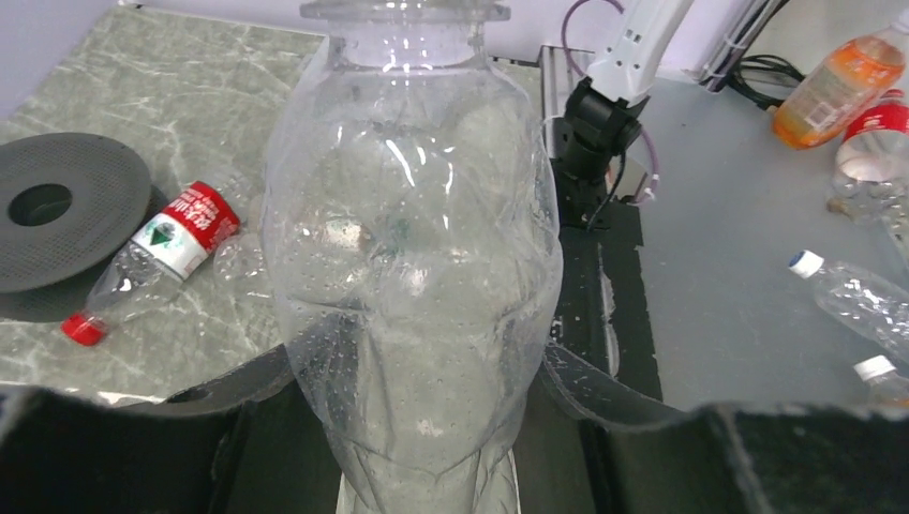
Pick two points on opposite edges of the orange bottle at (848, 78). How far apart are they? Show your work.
Physical size ≈ 8.5 cm
Opposite edges: (829, 57), (870, 102)
Size in the image = √((870 − 829)² + (102 − 57)²) = 61 px
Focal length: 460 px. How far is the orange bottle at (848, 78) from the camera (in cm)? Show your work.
Depth = focal length × physical size ÷ size in the image = 460 × 8.5 ÷ 61 = 64.1 cm
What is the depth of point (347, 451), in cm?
7.9
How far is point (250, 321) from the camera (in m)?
0.482
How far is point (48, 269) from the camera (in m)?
0.419
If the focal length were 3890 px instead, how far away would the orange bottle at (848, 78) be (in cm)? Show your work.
Depth = focal length × physical size ÷ size in the image = 3890 × 8.5 ÷ 61 = 542.0 cm
